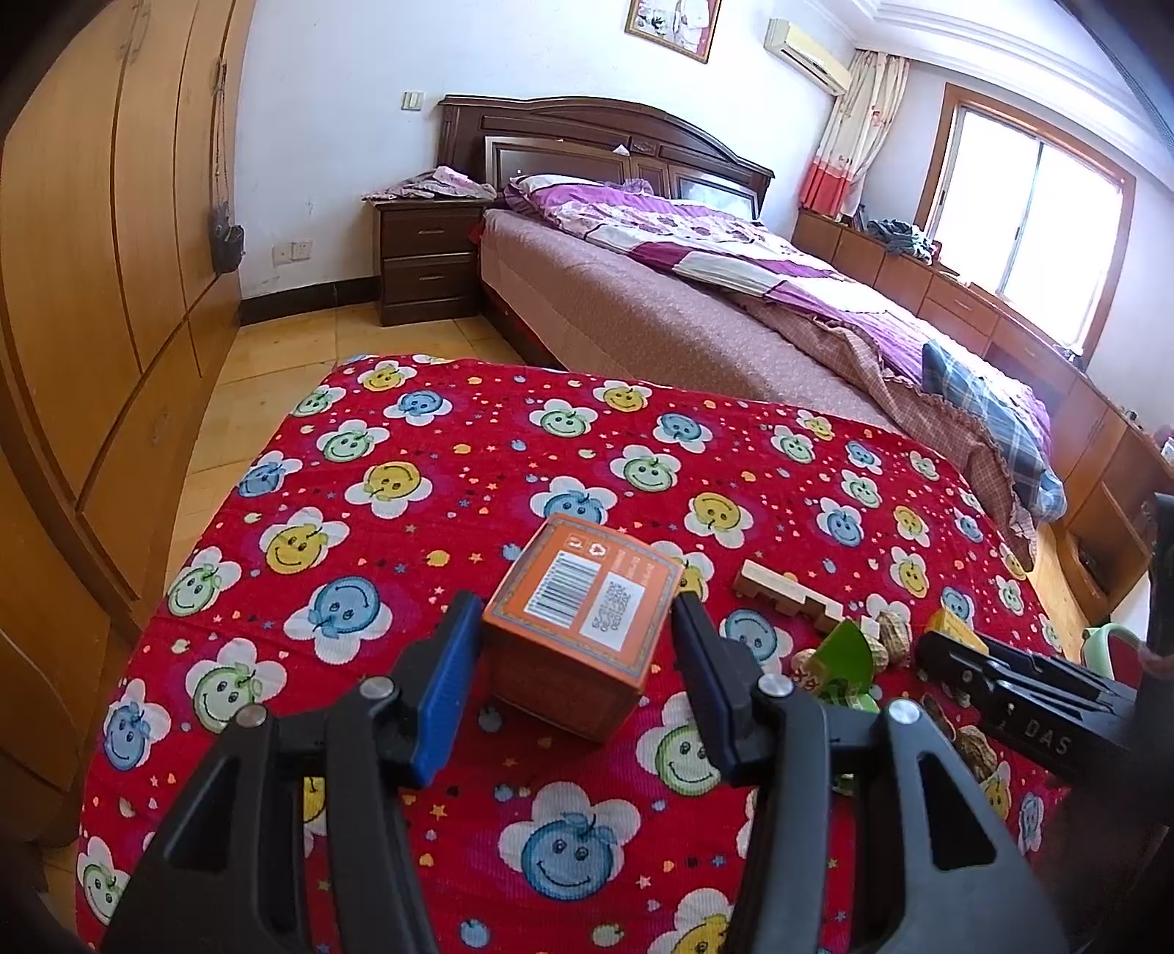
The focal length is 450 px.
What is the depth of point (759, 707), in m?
0.072
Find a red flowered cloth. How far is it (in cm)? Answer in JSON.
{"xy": [401, 488], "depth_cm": 20.2}
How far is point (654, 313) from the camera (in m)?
0.874
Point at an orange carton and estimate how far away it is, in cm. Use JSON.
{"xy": [577, 614], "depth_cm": 10.9}
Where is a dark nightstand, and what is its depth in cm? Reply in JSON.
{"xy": [425, 246], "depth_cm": 149.0}
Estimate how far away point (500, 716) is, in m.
0.130
